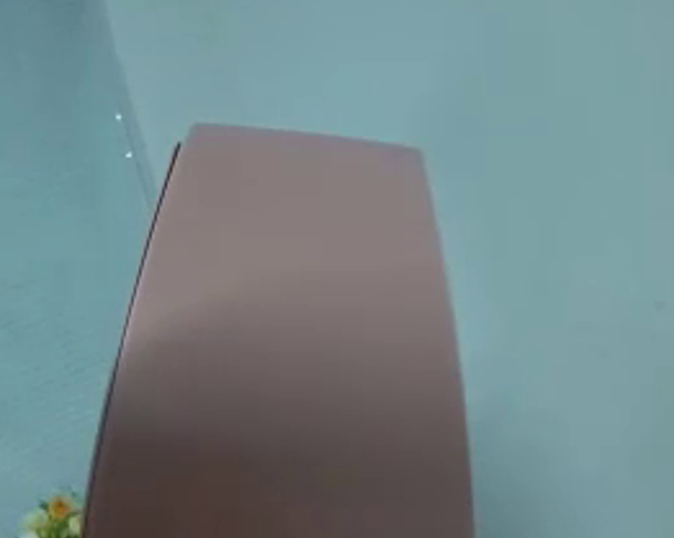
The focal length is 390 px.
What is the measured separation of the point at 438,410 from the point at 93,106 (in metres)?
1.00

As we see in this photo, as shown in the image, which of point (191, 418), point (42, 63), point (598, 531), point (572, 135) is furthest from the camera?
point (42, 63)

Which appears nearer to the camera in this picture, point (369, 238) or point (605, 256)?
point (369, 238)

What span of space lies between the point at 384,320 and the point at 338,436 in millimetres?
29

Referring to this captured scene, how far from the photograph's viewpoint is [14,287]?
68.4 cm

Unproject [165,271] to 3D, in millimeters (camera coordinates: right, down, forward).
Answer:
(-34, 0, 74)

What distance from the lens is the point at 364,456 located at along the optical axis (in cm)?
6.6

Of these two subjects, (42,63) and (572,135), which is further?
(42,63)

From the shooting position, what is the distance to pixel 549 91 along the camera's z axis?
44.4cm

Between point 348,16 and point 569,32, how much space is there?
1.195ft

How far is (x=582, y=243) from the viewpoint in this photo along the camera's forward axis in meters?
0.46

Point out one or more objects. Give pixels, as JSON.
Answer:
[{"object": "folder", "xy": [284, 531]}]

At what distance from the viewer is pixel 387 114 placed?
63.9 centimetres

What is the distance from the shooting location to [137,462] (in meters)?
0.05

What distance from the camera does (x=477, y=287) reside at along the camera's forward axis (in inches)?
23.62

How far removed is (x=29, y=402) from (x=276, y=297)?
96.5cm

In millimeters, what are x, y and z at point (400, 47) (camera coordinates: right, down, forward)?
(102, -342, 581)

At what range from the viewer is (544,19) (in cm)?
41.9
